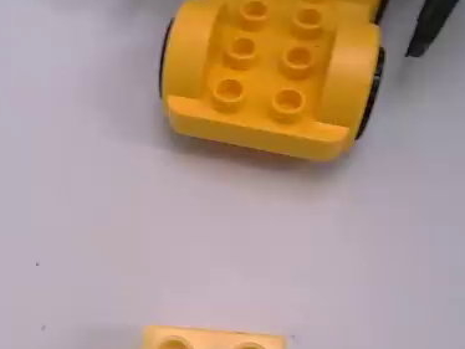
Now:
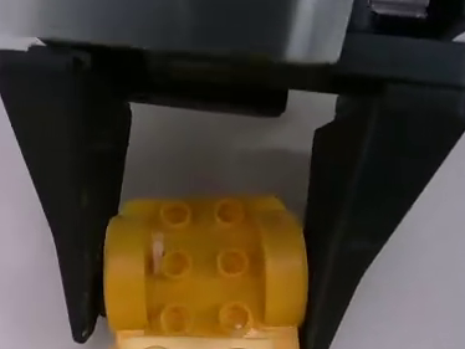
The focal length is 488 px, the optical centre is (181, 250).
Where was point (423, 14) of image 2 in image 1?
out of view
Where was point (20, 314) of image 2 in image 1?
[141, 24]
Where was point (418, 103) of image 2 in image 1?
out of view
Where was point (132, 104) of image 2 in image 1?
out of view
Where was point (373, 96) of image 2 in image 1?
out of view
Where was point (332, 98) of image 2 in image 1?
out of view
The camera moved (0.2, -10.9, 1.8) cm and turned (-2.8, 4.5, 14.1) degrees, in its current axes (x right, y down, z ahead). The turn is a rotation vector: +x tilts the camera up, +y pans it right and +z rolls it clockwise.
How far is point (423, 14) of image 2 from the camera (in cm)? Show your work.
Match in image 1: out of view, so can't triangulate
Depth: about 10.2 cm
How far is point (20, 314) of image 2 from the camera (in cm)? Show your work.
Match in image 1: (141, 24)
Lens distortion: small
Without the rotation = (141, 24) rotated by (2.8, -4.5, -14.1) degrees = (42, 13)
Parallax in y = 13 - 314 = -301 px
Pixels from centre = 13 - 250 = -237 px
Depth = (focal length * move down - pixels from centre * move ahead) / parallax = (488 * (-10.9) - (-237) * 1.8) / (-301) = (-5319.2 - (-426.6)) / (-301) = -4892.6 / (-301) = 16.3 cm
